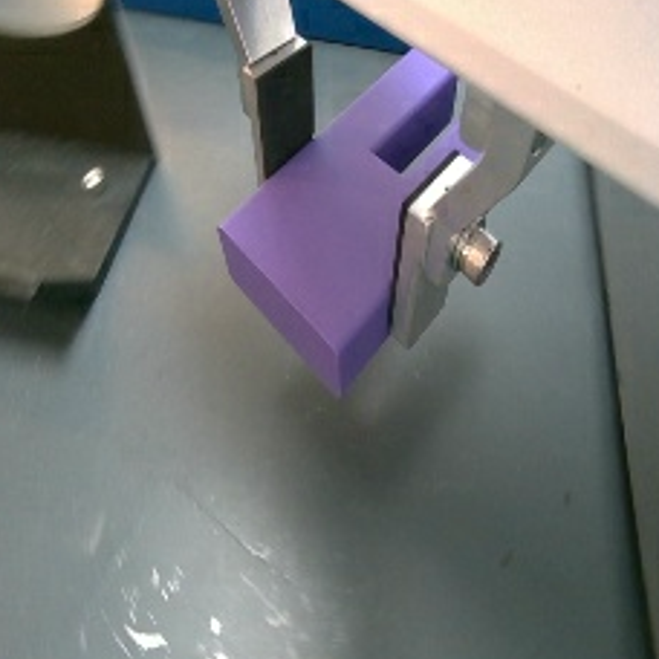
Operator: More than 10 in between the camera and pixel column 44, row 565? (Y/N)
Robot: N.
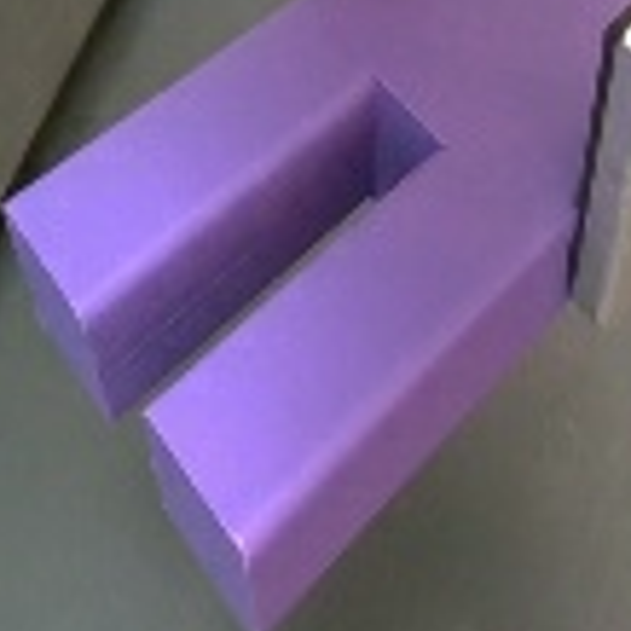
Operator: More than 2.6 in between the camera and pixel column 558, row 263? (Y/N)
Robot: Y.
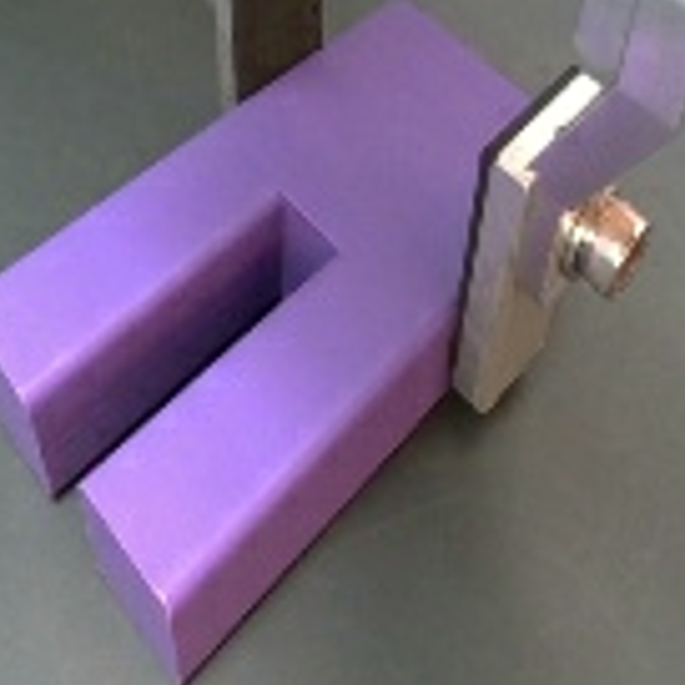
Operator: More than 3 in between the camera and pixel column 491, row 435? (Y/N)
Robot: Y.
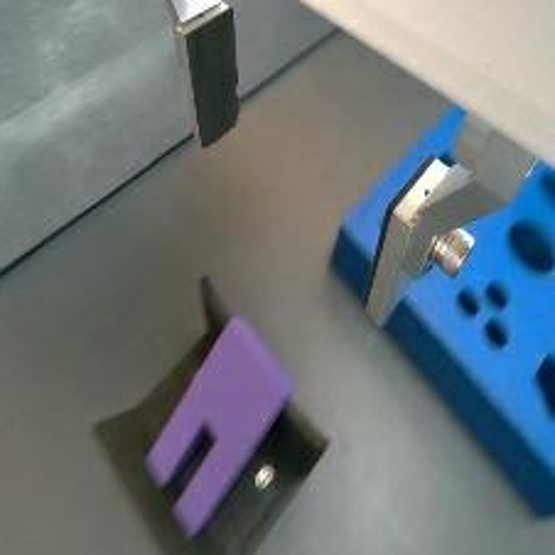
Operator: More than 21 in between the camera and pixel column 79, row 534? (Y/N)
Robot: N.
